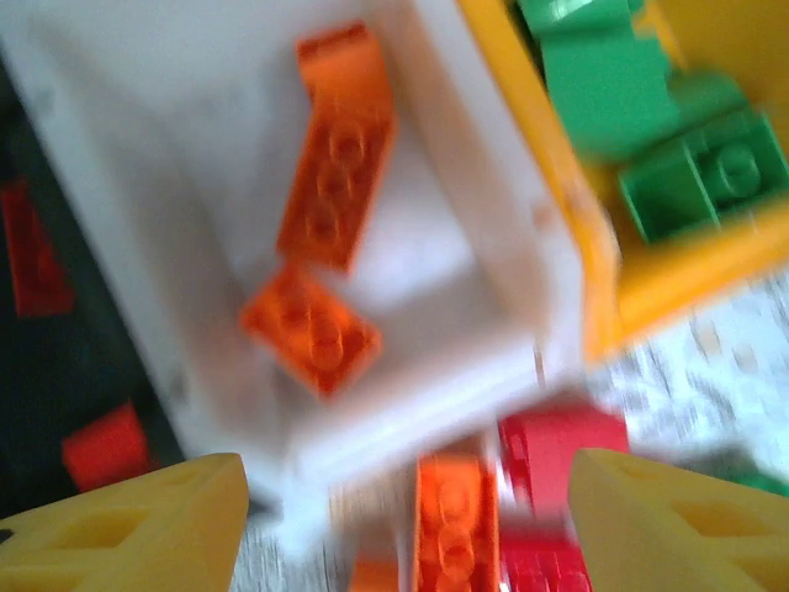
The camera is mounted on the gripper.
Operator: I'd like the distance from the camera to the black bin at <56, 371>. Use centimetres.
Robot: 20.6 cm
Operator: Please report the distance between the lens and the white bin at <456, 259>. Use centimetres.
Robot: 20.8 cm
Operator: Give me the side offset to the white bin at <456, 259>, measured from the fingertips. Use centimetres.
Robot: right 2.3 cm
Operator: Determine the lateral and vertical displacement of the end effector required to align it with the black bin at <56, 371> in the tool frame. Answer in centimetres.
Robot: left 15.1 cm, down 4.7 cm
